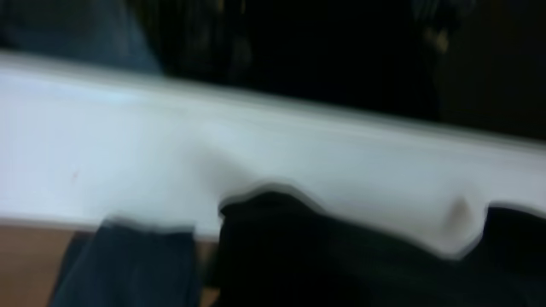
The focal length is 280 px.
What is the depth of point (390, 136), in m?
0.506
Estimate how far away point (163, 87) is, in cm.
43.8
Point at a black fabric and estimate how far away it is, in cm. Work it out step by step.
Location: (128, 268)
Opposite edges: (61, 266), (195, 266)
Size in the image = 195 - 61 = 134 px
Actual size: about 26.0 cm
Distance from the camera = focal length * actual size / size in the image = 280 * 26.0 / 134 = 54.3 cm
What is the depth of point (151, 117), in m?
0.454
